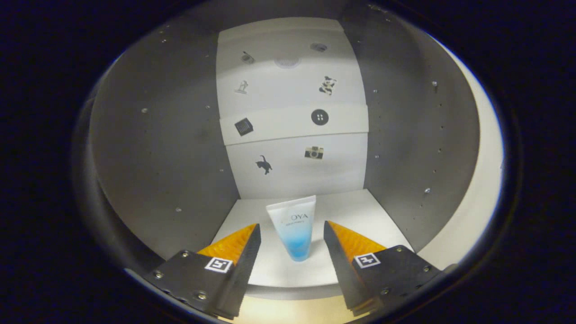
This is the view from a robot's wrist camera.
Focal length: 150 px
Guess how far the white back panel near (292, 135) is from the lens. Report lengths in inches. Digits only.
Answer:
12.5
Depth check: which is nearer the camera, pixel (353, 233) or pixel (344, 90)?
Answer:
pixel (353, 233)
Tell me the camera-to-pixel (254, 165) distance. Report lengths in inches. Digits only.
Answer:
13.7
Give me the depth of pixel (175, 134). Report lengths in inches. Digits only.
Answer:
6.5
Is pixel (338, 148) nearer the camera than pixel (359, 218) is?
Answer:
No
